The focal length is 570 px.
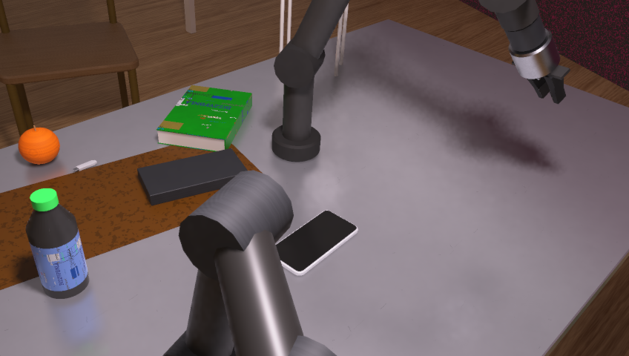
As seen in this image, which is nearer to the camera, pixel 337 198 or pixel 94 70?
pixel 337 198

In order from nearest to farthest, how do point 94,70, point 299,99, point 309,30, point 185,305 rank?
1. point 185,305
2. point 309,30
3. point 299,99
4. point 94,70

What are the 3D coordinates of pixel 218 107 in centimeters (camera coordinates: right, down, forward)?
(-19.4, -14.1, 115.6)

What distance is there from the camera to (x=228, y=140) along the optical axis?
1079mm

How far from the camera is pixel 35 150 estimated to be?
977 millimetres

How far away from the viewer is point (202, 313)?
0.496 meters

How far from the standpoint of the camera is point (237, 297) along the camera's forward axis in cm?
39.4

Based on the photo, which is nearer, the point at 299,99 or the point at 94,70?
the point at 299,99

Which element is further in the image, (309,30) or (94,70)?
(94,70)

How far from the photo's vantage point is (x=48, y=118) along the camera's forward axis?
251.2 cm

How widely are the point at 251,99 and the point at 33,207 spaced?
23.36 inches

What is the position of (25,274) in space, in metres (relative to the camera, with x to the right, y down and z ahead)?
(-0.402, 0.134, 0.798)

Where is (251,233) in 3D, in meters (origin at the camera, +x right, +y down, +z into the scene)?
(-0.046, 0.040, 0.420)

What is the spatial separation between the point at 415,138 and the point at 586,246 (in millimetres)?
388

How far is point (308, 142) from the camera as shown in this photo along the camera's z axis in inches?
41.74

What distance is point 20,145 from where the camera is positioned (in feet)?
3.216

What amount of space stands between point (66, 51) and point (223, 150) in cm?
124.6

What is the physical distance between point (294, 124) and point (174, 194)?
249 mm

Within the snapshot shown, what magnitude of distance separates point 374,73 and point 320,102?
0.217 m

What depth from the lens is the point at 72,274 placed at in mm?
752

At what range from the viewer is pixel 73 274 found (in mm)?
753

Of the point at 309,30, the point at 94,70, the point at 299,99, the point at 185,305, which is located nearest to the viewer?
the point at 185,305

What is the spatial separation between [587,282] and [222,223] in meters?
0.659
